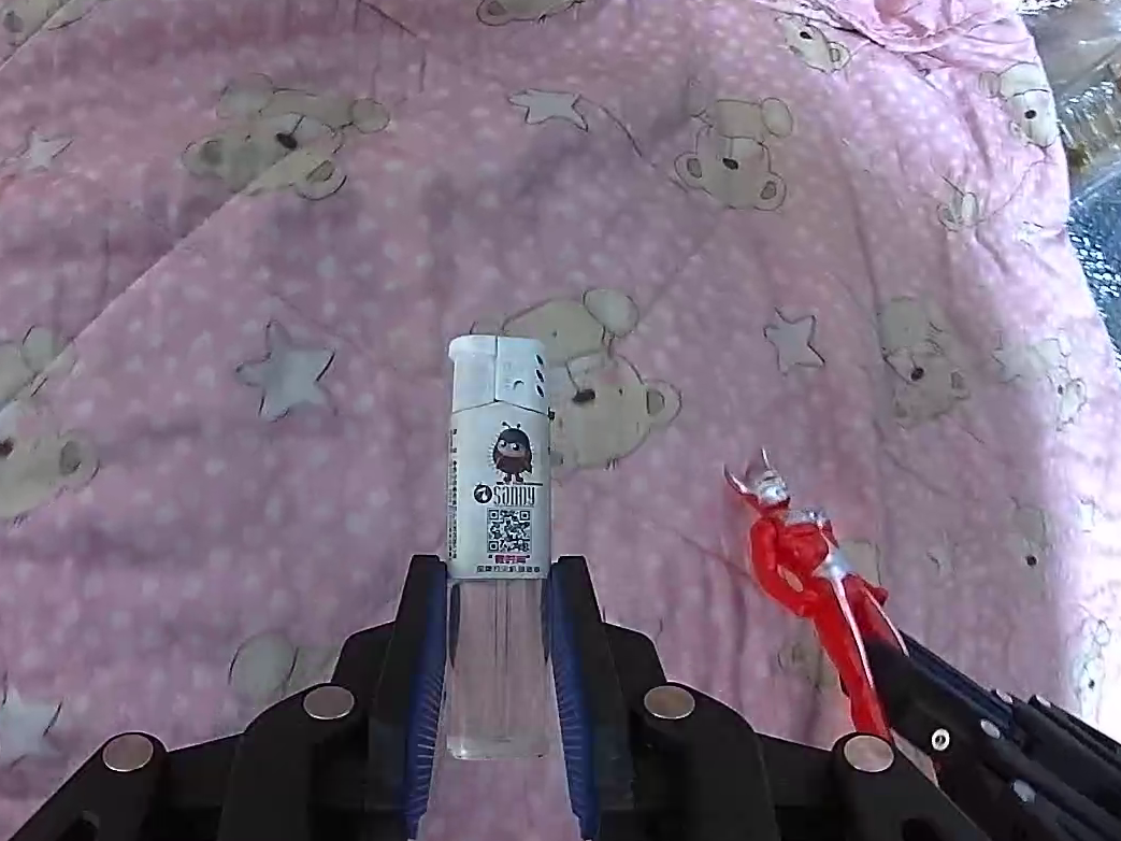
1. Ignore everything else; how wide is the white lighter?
0.019 metres
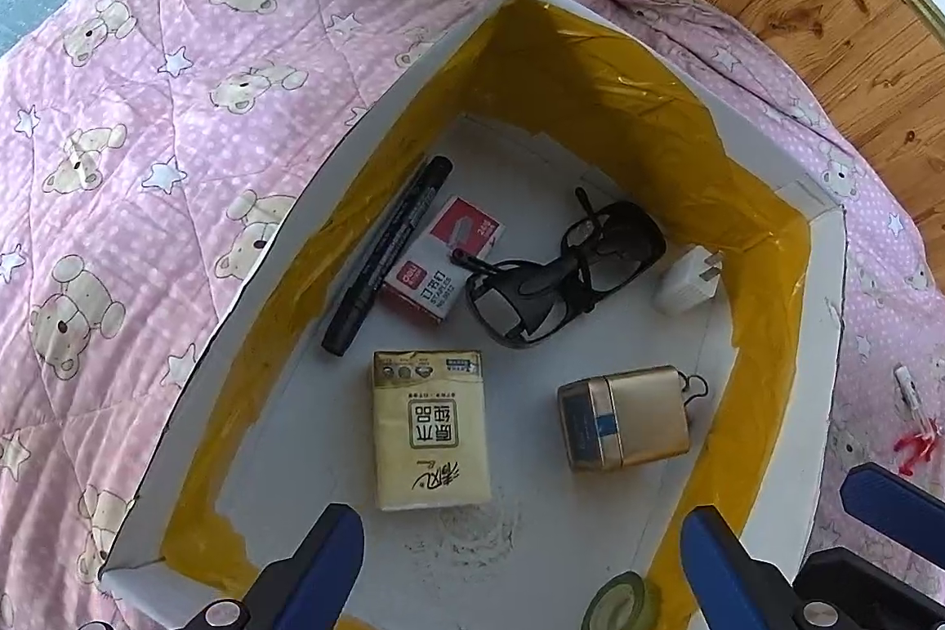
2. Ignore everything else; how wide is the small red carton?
0.036 metres
